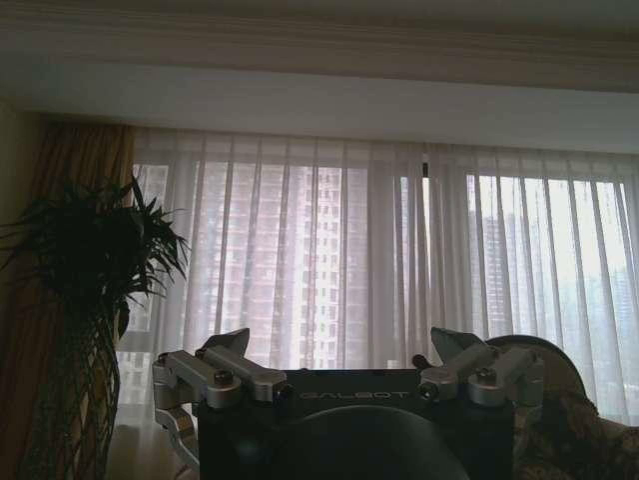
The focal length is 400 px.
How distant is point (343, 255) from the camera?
2476mm

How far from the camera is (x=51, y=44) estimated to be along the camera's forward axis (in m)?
1.717

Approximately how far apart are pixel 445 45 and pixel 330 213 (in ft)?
3.748

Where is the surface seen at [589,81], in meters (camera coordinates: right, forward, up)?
(1.255, 1.833, 0.759)

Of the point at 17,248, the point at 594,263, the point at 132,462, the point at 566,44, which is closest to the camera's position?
the point at 17,248

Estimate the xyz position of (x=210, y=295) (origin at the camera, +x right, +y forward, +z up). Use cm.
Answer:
(-67.8, 238.9, -31.5)

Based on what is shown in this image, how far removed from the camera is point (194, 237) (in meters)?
2.450

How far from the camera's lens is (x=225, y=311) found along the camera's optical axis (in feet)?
7.781

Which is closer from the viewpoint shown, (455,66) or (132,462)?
(455,66)

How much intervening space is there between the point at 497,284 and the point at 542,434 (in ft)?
3.829

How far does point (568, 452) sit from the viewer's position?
4.825 feet

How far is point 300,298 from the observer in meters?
2.411

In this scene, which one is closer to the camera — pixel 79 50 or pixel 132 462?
pixel 79 50

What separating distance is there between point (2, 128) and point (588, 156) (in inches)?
142.42

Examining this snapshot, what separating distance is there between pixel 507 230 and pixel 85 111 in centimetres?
269.5

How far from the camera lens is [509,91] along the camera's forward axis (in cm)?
185.9

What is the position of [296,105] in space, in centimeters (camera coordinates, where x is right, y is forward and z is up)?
(-13.7, 208.6, 73.2)

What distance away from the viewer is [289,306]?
2.397 m

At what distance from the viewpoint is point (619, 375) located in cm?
242.2

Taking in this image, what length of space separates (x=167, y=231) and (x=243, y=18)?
1.036m

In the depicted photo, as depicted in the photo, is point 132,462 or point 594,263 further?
point 594,263

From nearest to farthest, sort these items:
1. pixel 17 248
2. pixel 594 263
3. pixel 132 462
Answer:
pixel 17 248
pixel 132 462
pixel 594 263

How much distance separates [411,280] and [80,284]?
1.792m
